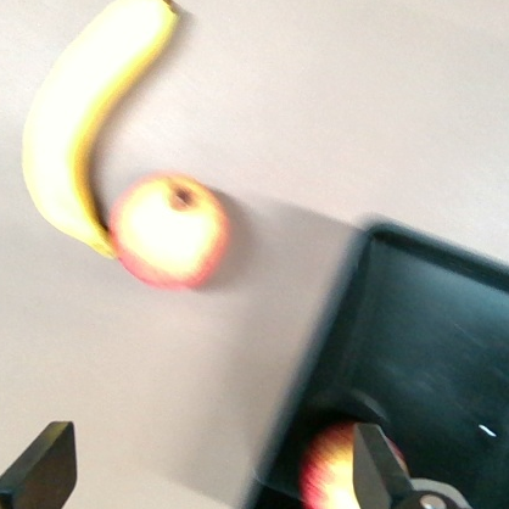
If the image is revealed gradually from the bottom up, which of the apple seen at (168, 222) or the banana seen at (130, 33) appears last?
the banana
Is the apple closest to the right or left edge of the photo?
left
